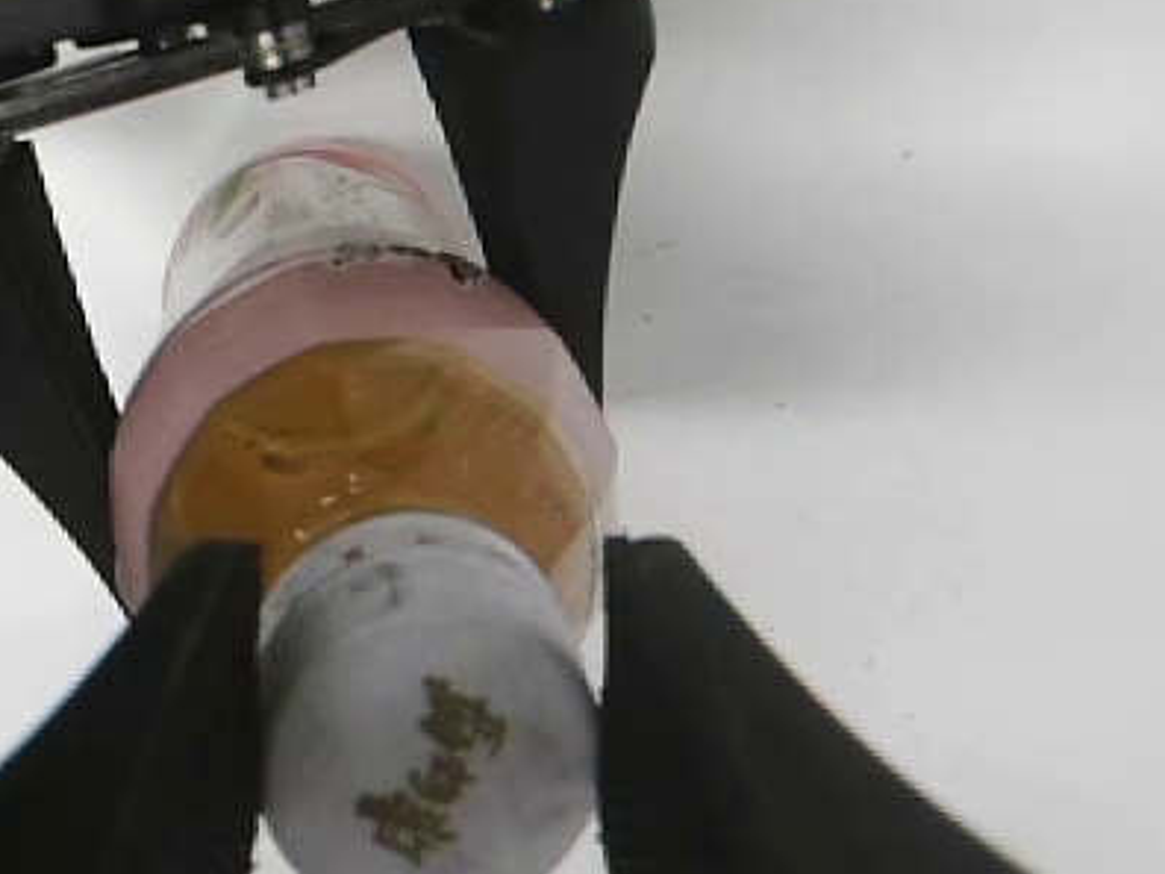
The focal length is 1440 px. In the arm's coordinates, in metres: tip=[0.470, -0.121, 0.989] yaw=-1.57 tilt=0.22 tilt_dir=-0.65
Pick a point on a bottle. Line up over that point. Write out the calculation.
Bottle: pixel (357, 404)
Where the gripper would land: (437, 650)
Offset right in the image ≈ -0.003 m
Offset up in the image ≈ 0.011 m
Image right, in the arm's axes = (cos(yaw), sin(yaw)) = (cos(-1.57), sin(-1.57)) = (0.001, -1.000)
Image up, in the arm's axes = (-sin(yaw), cos(yaw)) = (1.000, 0.001)
Move = offset right × image right + offset up × image up = -0.003 × (0.001, -1.000) + 0.011 × (1.000, 0.001) = (0.011, 0.003) m
Target = tip + move = (0.470, -0.121) + (0.011, 0.003) = (0.481, -0.118) m
Length of the move = √(0.011² + 0.003²) = 0.011 m
Lined up already (within 0.02 m)? 0.011 < 0.02, so yes
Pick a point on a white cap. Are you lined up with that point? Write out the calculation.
White cap: pixel (425, 757)
Where the gripper would land: (437, 650)
Offset right in the image ≈ -0.002 m
Offset up in the image ≈ -0.006 m
Image right, in the arm's axes = (cos(yaw), sin(yaw)) = (cos(-1.57), sin(-1.57)) = (0.001, -1.000)
Image up, in the arm's axes = (-sin(yaw), cos(yaw)) = (1.000, 0.001)
Move = offset right × image right + offset up × image up = -0.002 × (0.001, -1.000) + (-0.006) × (1.000, 0.001) = (-0.006, 0.002) m
Target = tip + move = (0.470, -0.121) + (-0.006, 0.002) = (0.464, -0.119) m
Length of the move = √((-0.006)² + 0.002²) = 0.006 m
Lined up (within 0.02 m)? 0.006 < 0.02, so yes
